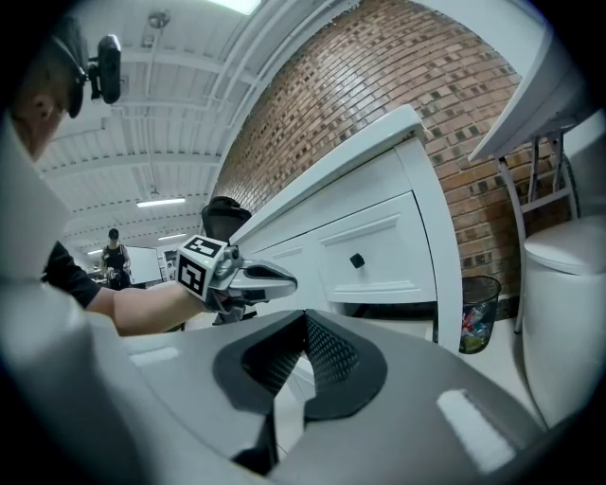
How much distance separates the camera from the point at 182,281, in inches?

I'd estimate 7.1 inches.

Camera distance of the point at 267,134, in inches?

Its depth is about 47.2 inches.

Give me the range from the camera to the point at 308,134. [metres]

It's about 0.879 metres away.

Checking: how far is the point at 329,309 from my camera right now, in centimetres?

41.9 centimetres or so.

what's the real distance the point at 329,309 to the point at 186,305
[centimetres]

It comes to 37.7 centimetres.

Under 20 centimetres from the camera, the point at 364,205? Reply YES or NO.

NO

